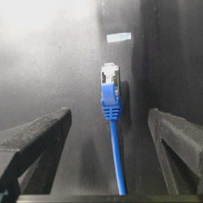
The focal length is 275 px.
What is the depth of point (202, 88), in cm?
18.1
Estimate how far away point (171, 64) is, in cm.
18.7
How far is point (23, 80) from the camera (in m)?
0.20
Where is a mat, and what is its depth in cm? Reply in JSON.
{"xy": [37, 84], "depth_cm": 19.9}
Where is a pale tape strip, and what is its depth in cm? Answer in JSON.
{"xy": [119, 37], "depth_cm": 19.6}
